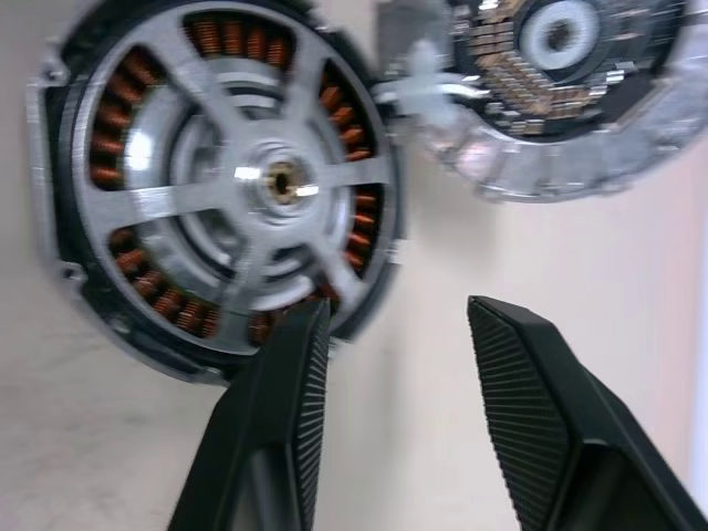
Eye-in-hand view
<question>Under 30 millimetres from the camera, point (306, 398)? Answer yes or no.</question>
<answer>No.</answer>
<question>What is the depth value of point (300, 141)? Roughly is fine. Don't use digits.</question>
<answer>One hundred fifteen millimetres.</answer>
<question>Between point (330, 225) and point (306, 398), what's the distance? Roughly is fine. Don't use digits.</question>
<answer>Sixty-seven millimetres.</answer>
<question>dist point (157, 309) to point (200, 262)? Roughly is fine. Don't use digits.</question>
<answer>Fourteen millimetres.</answer>
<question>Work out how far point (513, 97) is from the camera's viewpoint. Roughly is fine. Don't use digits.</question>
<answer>One hundred twenty-five millimetres.</answer>
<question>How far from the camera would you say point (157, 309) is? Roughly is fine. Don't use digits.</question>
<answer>Ninety-six millimetres.</answer>
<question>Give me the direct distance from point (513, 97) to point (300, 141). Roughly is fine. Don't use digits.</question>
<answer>Sixty-three millimetres.</answer>
